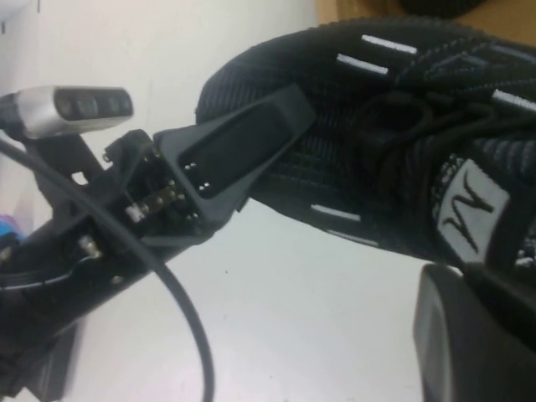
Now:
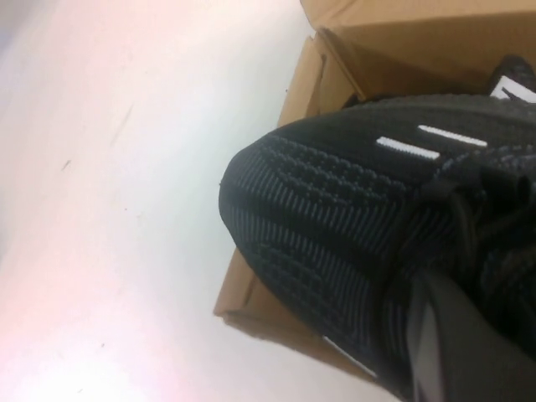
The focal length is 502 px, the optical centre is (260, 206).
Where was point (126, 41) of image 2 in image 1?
[117, 37]
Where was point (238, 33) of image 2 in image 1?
out of view
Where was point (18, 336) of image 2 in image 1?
[145, 315]
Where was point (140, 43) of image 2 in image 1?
[131, 31]
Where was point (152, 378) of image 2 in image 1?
[283, 273]
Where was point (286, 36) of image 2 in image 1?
out of view
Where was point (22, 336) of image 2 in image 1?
[148, 313]
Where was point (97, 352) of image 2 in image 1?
[224, 283]
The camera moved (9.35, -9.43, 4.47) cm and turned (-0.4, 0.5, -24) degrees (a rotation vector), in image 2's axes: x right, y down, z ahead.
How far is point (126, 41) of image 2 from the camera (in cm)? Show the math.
Match in image 1: (117, 37)
Lens distortion: small
Corrected for the turn = (117, 37) rotated by (0.4, -0.5, 24) degrees = (194, -12)
Disparity in x = 194 - 126 = 68 px
Pixels from centre = 194 - 260 = -66 px
Depth = (focal length * move right - pixels from centre * move ahead) / disparity = (502 * 9.35 - (-66) * 4.47) / 68 = (4693.7 - (-295.02)) / 68 = 4988.72 / 68 = 73.4 cm
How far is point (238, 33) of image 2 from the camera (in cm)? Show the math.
Match in image 1: out of view, so can't triangulate
Depth ~ 60.0 cm
